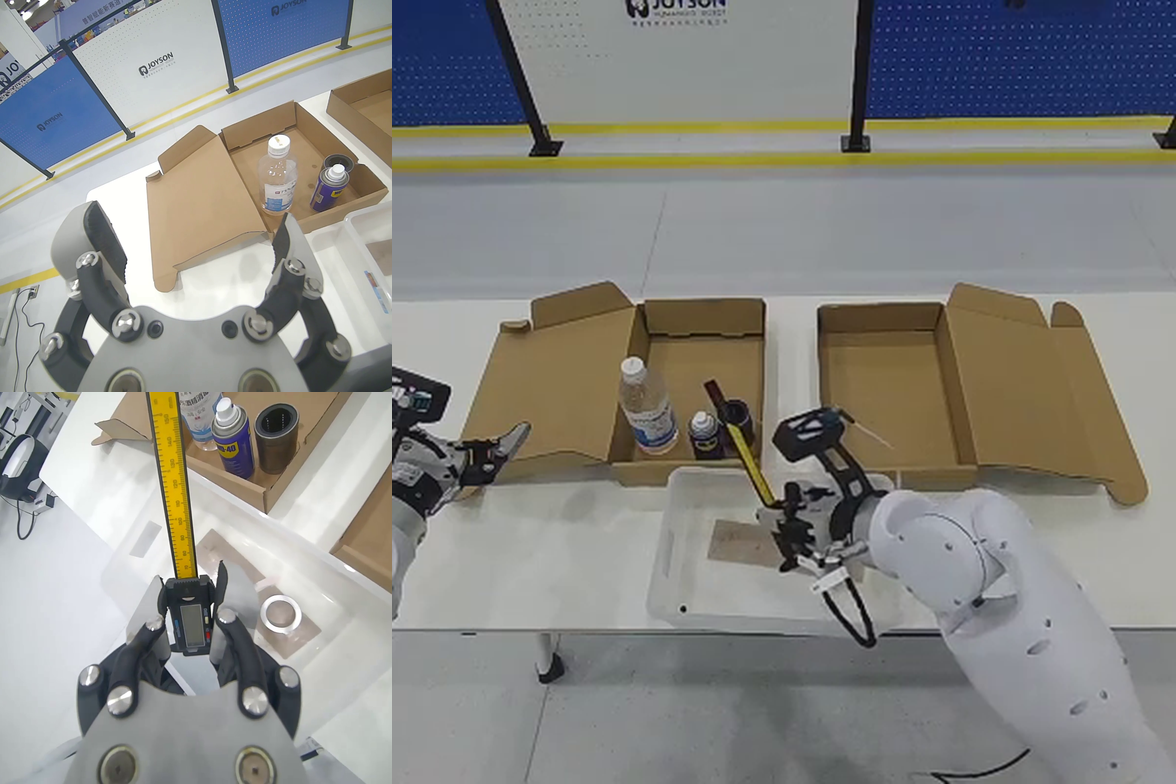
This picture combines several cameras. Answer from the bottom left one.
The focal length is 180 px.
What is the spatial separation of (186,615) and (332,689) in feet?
0.761

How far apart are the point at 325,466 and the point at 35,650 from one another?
8.205ft

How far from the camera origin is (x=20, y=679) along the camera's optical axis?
5.975ft

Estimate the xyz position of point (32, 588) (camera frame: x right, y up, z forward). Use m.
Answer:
(-1.781, -0.007, 1.814)

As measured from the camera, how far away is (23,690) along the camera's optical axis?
1800 mm

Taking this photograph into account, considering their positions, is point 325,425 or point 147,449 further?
point 147,449

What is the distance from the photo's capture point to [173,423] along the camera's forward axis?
0.081 metres

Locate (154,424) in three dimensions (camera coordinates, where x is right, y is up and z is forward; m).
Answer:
(-0.020, 0.081, 0.081)

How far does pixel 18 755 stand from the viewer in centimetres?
184.4

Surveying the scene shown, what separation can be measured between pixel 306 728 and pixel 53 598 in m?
2.114

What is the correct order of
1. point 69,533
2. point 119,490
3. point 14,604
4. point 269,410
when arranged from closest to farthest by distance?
1. point 269,410
2. point 119,490
3. point 69,533
4. point 14,604

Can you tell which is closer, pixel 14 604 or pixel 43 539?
pixel 43 539

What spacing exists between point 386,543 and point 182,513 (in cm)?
26.0

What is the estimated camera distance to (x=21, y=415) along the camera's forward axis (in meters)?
2.201

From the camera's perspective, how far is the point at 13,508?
7.098 feet

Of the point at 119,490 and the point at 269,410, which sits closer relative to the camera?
the point at 269,410

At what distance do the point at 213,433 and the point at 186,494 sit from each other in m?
0.169

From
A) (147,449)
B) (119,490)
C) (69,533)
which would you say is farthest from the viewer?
(69,533)

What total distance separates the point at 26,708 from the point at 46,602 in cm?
121.2

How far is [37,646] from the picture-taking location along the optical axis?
5.606 feet

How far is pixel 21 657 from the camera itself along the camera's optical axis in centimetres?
182.9

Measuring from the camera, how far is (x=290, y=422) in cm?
18.6

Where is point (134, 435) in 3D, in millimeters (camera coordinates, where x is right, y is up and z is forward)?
(-107, 265, 285)
